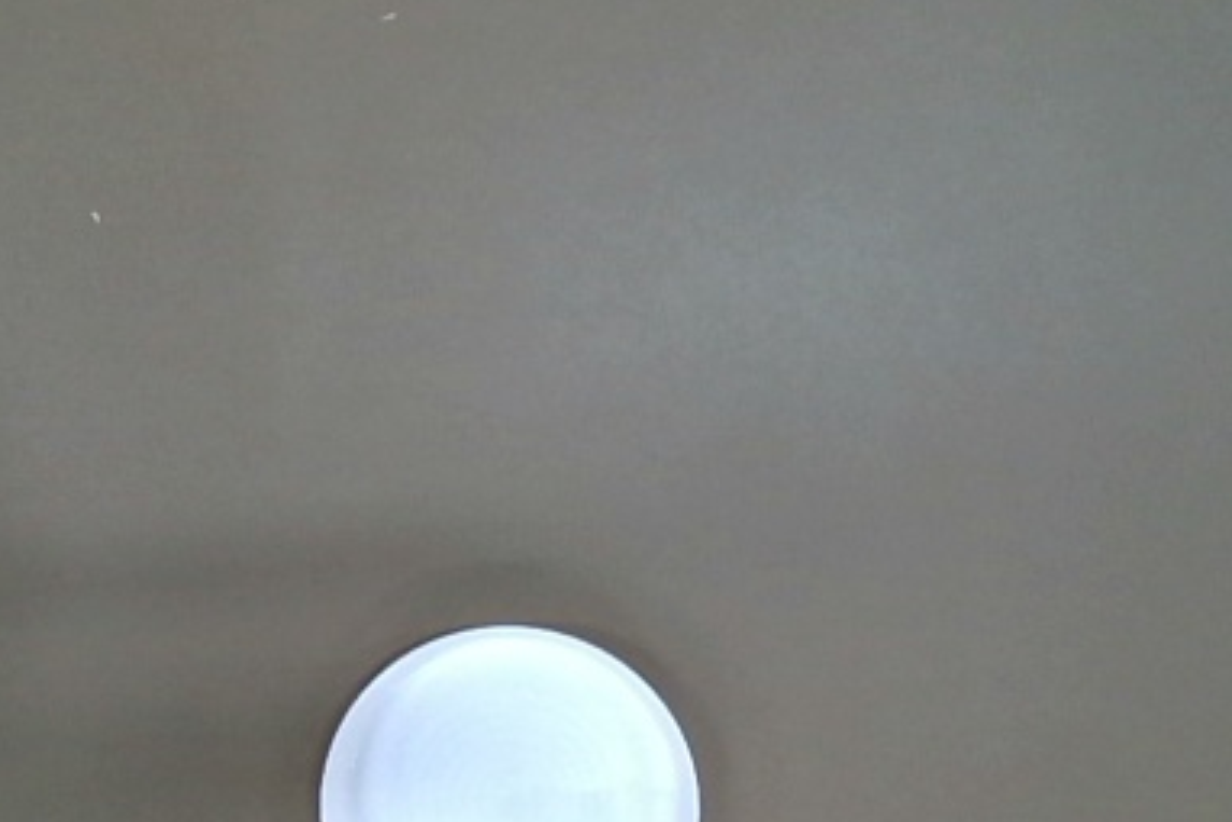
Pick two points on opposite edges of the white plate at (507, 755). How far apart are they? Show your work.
Real span ~ 18.5 cm
Edge pixels: (320, 807), (698, 807)
Span in the image = 698 - 320 = 378 px
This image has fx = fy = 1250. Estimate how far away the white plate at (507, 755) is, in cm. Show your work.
Distance from the camera = focal length * real span / span in the image = 1250 * 18.5 / 378 = 61.2 cm
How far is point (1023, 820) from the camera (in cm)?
62.1
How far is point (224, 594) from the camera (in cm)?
61.7
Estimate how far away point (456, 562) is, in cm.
61.2
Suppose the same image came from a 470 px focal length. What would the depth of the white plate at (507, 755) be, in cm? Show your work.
Distance from the camera = focal length * real span / span in the image = 470 * 18.5 / 378 = 23.0 cm
